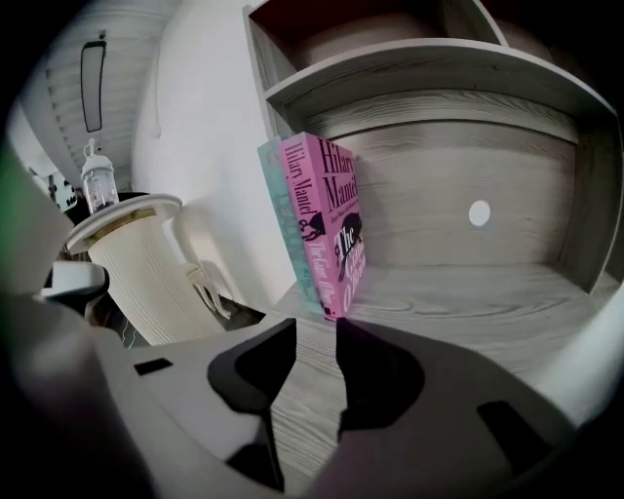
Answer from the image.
Q1. The pink book seen at (328, 215) from point (206, 162), distance?
A1. Around 59.0 cm.

Q2. Point (399, 198) from point (298, 213), distance?
A2. Around 20.7 cm.

Q3. Point (395, 234) from point (251, 166), distance?
A3. Around 40.5 cm.

Q4. Point (403, 273) from point (363, 242), distance?
A4. Around 10.7 cm.

Q5. Tell which is farther away: the pink book seen at (328, 215) or point (395, 234).
A5. Point (395, 234) is deeper.

